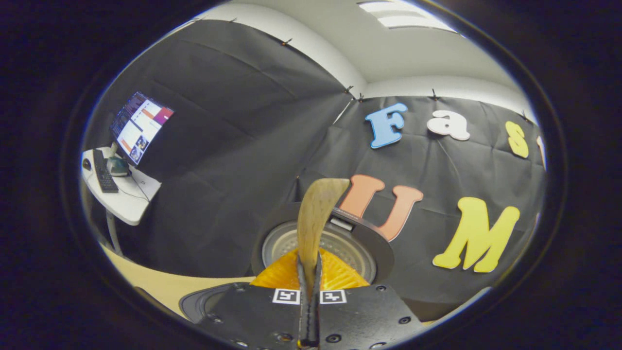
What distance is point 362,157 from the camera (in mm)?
875

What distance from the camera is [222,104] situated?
2.430 feet

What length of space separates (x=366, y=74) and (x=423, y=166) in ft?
6.794

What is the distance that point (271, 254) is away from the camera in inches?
7.97

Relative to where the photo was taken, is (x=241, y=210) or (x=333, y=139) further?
(x=333, y=139)

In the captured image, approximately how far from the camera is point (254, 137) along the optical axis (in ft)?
2.774

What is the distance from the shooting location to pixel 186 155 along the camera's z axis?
64.7 centimetres

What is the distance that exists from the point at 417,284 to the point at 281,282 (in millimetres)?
579

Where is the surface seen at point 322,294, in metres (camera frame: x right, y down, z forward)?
(0.007, 0.063, 0.067)

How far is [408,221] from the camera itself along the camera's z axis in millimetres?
533

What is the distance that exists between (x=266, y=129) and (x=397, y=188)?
79.7 cm

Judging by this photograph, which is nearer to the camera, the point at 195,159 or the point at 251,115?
the point at 195,159

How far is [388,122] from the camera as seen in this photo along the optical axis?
2.834ft

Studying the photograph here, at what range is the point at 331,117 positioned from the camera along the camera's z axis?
3.486ft

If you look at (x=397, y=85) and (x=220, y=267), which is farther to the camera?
(x=397, y=85)

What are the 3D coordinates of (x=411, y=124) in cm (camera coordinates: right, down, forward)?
(61.2, -44.2, 74.1)

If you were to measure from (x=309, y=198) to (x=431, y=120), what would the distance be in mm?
997

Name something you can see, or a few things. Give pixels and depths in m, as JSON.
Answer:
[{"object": "wooden spoon", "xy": [318, 214], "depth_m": 0.107}]
